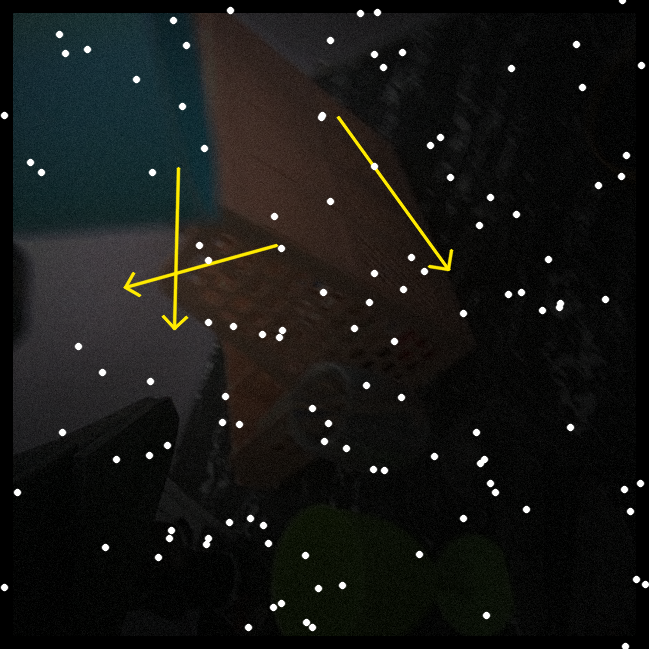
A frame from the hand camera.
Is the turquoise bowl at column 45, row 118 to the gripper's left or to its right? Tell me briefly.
Pretty sure it's left.

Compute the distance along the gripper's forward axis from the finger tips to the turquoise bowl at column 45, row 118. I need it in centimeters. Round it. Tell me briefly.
The turquoise bowl at column 45, row 118: 1cm.

